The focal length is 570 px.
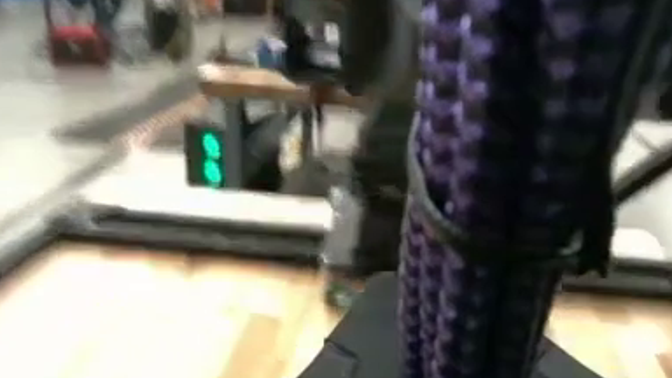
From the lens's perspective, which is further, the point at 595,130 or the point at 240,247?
the point at 240,247

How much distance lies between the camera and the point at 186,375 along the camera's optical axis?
470 mm

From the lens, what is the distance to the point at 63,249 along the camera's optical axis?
0.66m

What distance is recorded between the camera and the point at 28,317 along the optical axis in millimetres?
537

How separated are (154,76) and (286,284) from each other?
495.9 centimetres

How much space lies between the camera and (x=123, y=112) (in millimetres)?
4127

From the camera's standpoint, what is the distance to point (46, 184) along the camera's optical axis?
9.608 feet

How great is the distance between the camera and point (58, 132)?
145.27 inches

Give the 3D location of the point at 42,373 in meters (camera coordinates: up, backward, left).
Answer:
(-0.148, -0.467, 0.233)

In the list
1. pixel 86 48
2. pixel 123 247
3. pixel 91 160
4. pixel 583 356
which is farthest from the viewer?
pixel 86 48

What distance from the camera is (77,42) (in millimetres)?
5144

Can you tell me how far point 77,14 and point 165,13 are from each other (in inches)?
31.03

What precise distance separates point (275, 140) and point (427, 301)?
231.3 centimetres

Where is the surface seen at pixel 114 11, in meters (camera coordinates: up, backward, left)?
(1.616, -5.382, 2.004)

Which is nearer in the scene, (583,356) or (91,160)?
(583,356)

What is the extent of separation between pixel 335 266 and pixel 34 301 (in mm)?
292

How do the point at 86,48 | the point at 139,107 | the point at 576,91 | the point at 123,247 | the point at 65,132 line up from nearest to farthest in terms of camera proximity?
the point at 576,91 → the point at 123,247 → the point at 65,132 → the point at 139,107 → the point at 86,48

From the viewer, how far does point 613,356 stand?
19.75 inches

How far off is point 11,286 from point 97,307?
10.0cm

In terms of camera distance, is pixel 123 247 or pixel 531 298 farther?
pixel 123 247

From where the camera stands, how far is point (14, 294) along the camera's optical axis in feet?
1.87

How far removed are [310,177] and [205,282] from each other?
186.4cm

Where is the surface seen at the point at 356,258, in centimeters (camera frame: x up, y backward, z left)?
(-7.5, -61.2, -2.3)
